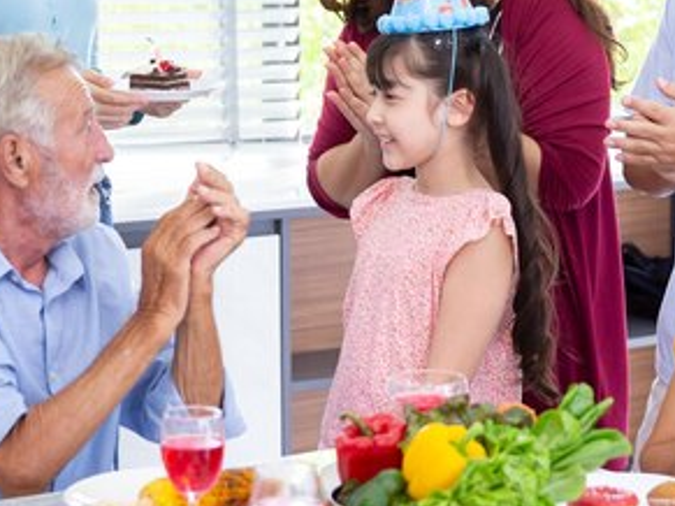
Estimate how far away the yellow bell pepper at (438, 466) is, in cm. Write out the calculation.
Edge pixels: (410, 498), (475, 441)
Actual size ≈ 8.5 cm
Apparent size = √((475 − 410)² + (498 − 441)²) = 86 px
Focal length ≈ 1900 px
Depth = focal length × actual size / apparent size = 1900 × 8.5 / 86 = 187.8 cm
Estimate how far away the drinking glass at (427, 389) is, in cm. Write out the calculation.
Edge pixels: (390, 396), (467, 382)
Actual size ≈ 8.4 cm
Apparent size = √((467 − 390)² + (396 − 382)²) = 78 px
Depth = focal length × actual size / apparent size = 1900 × 8.4 / 78 = 204.6 cm
